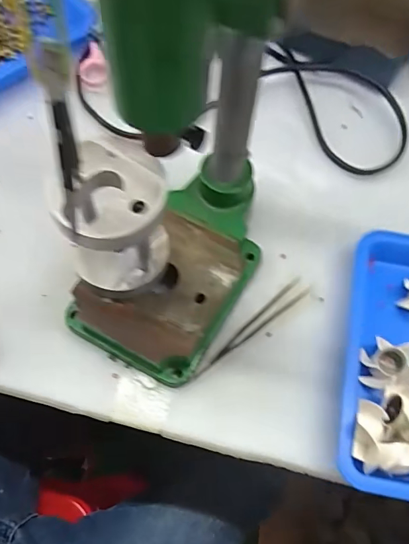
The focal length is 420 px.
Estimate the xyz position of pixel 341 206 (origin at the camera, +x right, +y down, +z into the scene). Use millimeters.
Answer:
(128, -52, 429)

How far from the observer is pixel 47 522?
443 millimetres

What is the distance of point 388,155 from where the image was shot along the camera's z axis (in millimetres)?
446

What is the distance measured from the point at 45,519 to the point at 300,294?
0.397m

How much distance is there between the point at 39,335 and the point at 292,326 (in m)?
0.213

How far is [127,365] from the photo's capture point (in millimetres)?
338

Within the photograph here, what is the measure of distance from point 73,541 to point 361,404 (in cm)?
35.7

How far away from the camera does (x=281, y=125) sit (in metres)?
0.476

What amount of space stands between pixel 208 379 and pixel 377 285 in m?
0.172

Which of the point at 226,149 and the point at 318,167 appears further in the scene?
the point at 318,167

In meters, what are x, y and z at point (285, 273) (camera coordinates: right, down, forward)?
(0.072, 0.008, 0.390)

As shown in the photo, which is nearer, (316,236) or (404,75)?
(316,236)

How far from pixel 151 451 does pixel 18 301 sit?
436mm

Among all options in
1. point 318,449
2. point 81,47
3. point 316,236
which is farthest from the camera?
point 81,47

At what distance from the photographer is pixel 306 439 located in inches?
11.92

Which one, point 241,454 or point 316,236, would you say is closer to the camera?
point 241,454

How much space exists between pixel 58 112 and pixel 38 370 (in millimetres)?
206

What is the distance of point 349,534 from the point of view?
80.2 cm

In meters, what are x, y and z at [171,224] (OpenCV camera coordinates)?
(-0.028, -0.032, 0.374)

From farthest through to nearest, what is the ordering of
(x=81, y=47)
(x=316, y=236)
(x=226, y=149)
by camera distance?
(x=81, y=47)
(x=316, y=236)
(x=226, y=149)

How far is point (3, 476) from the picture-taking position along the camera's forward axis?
0.445 metres

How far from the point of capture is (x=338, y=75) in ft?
1.623

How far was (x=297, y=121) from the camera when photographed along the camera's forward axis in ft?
1.569
